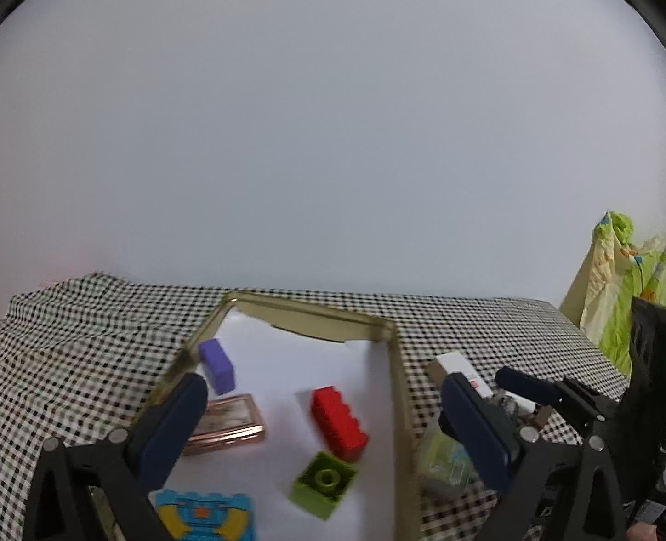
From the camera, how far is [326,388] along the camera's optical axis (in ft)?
0.667

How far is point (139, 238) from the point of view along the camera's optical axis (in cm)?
34.2

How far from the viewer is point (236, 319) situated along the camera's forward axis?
0.284 meters

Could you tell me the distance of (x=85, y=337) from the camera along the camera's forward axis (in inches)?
8.61

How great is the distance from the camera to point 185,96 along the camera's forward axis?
0.273 m

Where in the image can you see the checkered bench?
(56, 348)

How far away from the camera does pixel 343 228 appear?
1.295 ft

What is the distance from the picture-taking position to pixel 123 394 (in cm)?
18.1

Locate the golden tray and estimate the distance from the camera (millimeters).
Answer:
(395, 394), 227 millimeters

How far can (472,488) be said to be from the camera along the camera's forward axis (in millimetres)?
154

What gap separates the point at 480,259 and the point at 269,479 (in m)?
0.465

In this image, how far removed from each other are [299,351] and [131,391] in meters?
0.173

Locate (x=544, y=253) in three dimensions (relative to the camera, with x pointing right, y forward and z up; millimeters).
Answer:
(455, 482, 47)

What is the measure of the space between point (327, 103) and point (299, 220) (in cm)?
16.4

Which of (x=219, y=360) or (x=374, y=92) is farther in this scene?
(x=374, y=92)

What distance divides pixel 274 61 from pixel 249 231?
234 millimetres

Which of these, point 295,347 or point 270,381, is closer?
point 270,381

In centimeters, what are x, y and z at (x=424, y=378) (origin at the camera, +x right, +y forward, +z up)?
(9.9, 27.6, -11.3)
